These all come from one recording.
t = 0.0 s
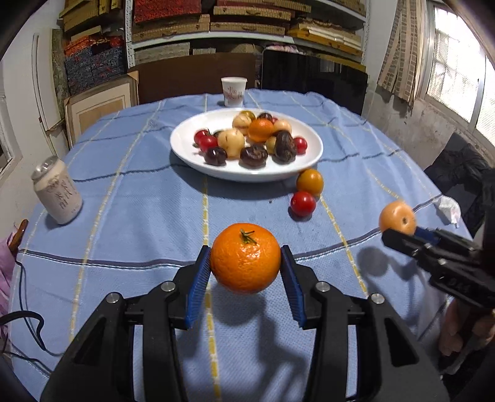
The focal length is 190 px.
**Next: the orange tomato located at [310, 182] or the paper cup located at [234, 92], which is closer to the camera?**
the orange tomato

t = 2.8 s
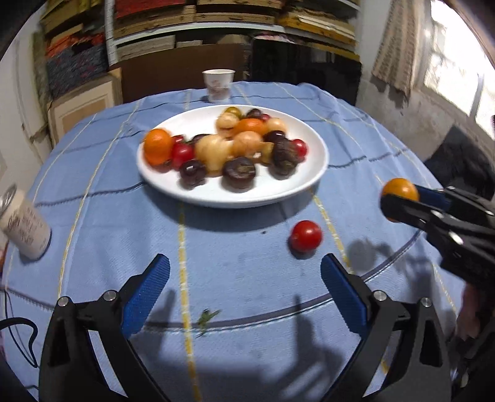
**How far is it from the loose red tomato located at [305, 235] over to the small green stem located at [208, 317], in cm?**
around 10.7 centimeters

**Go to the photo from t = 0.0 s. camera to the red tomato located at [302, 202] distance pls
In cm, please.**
around 21.0 centimeters

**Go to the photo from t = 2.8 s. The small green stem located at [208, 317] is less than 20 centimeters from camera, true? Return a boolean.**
true

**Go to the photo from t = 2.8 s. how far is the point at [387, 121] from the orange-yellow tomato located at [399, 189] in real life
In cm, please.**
around 164.5 centimeters

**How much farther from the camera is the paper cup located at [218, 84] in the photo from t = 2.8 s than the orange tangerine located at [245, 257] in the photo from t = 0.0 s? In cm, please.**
28.8 centimeters

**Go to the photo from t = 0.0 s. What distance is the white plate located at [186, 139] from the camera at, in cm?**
around 30.7 centimeters

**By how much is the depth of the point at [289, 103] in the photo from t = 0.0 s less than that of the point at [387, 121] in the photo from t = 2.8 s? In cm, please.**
58.1 centimeters

